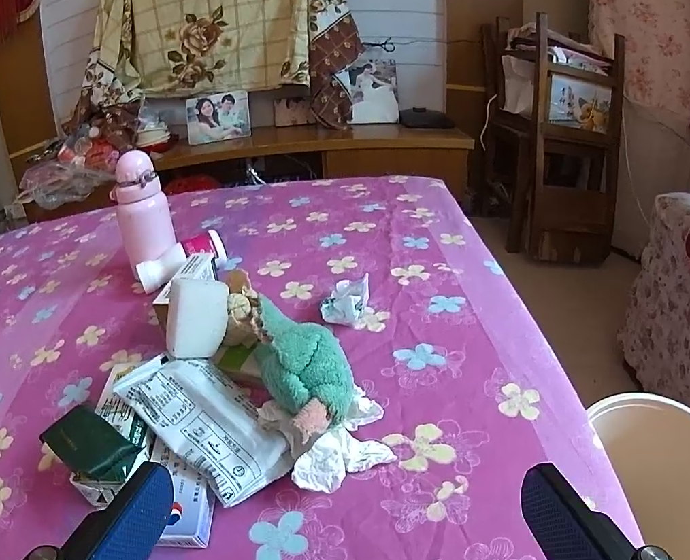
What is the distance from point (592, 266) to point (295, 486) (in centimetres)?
152.9

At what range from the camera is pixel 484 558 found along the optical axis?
195mm

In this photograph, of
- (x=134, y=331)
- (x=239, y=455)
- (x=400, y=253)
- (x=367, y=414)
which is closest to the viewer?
(x=239, y=455)

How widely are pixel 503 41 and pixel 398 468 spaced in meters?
1.70

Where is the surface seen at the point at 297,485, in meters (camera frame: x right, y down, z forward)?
(-0.032, 0.133, 0.248)

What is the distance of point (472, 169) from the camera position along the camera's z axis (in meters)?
1.74

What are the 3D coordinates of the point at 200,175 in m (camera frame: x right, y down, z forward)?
(-0.553, -0.420, 1.536)

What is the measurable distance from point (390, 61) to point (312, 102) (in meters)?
0.41

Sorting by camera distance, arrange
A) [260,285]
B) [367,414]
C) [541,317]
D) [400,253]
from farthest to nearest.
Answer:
[541,317]
[400,253]
[260,285]
[367,414]

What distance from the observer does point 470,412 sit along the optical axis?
299 millimetres

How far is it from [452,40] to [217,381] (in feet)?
5.68

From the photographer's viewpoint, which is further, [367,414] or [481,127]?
[481,127]

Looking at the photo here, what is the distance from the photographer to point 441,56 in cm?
155.9

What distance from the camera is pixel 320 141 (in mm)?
1442

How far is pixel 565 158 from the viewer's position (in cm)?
140.6

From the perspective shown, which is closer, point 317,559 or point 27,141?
point 317,559

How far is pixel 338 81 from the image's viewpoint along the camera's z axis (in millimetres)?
1460

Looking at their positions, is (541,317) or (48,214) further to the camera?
(48,214)

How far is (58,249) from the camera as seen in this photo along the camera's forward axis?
0.65 m

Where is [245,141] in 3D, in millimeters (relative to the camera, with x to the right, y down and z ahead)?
(-368, -538, 1508)

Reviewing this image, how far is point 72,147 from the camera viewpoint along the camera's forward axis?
4.530 feet

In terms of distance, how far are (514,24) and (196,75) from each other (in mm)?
1308

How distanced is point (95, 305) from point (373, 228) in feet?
1.30
